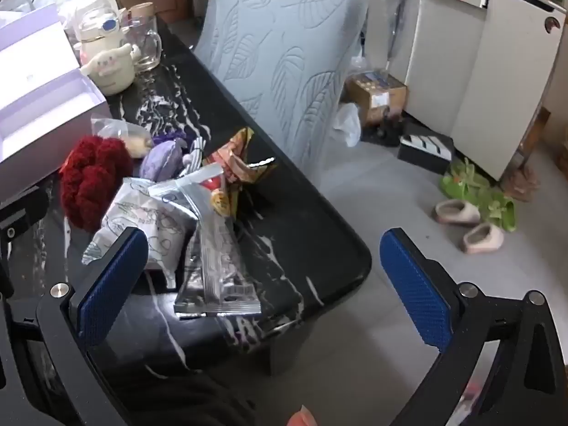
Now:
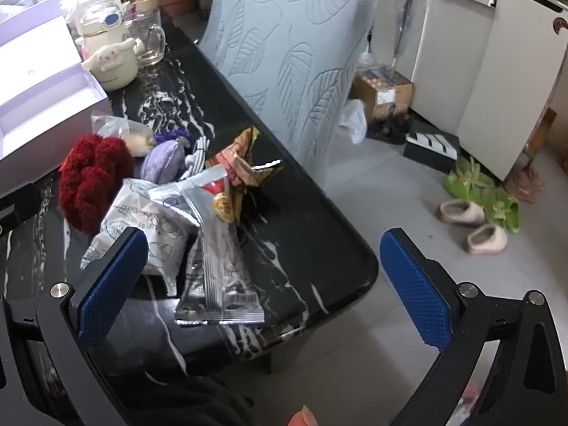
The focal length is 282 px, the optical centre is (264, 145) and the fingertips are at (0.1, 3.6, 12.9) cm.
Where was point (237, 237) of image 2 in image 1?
[234, 231]
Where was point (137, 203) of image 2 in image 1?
[137, 199]
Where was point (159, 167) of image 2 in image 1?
[157, 166]
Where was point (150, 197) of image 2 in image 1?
[149, 193]
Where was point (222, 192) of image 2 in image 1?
[218, 188]
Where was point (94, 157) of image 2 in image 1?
[94, 157]
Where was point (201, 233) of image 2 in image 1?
[199, 226]
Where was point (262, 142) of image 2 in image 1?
[257, 142]
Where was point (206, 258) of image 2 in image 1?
[204, 250]
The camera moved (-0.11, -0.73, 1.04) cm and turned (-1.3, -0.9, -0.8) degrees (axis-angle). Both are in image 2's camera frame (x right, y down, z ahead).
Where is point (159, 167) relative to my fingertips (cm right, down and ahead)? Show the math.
Match in image 1: (157, 166)
Lens distortion: small
Without the rotation = (157, 166) rotated by (1.3, 0.9, 0.8) degrees = (162, 158)
Disparity in y = 158 - 167 = -9 px, too small to triangulate
Depth by eye: about 24.8 cm
Right of the camera: about -9.7 cm
Down from the camera: about 2.0 cm
From the fingertips = (right, down, depth) - fingertips = (-9.7, 2.0, 24.8) - (0.1, 3.6, 12.9) = (-9.8, -1.6, 11.9) cm
Between the fingers? no
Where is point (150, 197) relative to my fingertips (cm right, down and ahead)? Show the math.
Match in image 1: (149, 193)
Lens distortion: small
Without the rotation = (149, 193) rotated by (1.3, 0.9, 0.8) degrees = (154, 185)
Disparity in y = 185 - 197 = -12 px
Pixels from centre = 185 - 145 = 40 px
Depth = (focal length * move down - pixels from centre * move ahead) / disparity = (282 * (-0.73) - 40 * 1.04) / (-12) = (-205.86 - 41.6) / (-12) = -247.46 / (-12) = 20.6 cm
Right of the camera: about -9.0 cm
Down from the camera: about 4.0 cm
From the fingertips = (right, down, depth) - fingertips = (-9.0, 4.0, 20.6) - (0.1, 3.6, 12.9) = (-9.1, 0.4, 7.7) cm
Between the fingers? no
